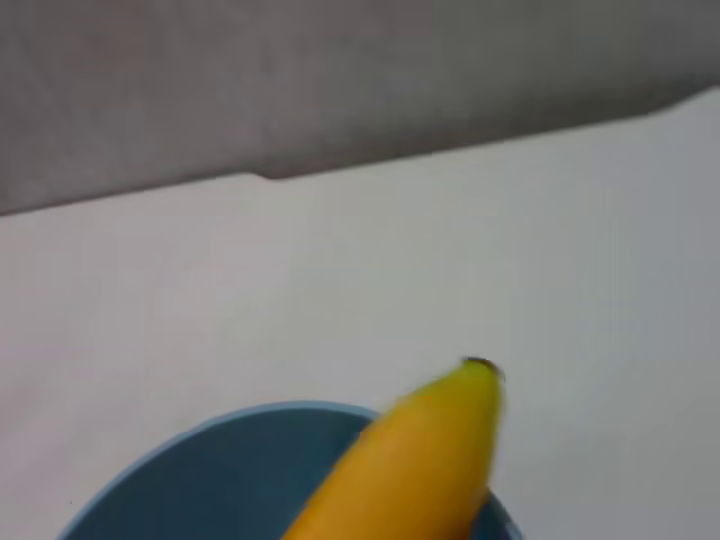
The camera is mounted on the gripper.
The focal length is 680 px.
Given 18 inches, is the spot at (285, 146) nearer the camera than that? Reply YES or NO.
NO
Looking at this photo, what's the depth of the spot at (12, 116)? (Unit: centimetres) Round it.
68 centimetres
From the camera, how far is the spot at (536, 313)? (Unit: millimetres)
392 millimetres
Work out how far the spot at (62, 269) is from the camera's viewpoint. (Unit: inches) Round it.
27 inches
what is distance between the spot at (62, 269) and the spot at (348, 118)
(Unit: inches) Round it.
13 inches
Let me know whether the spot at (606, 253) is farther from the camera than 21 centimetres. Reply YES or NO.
YES
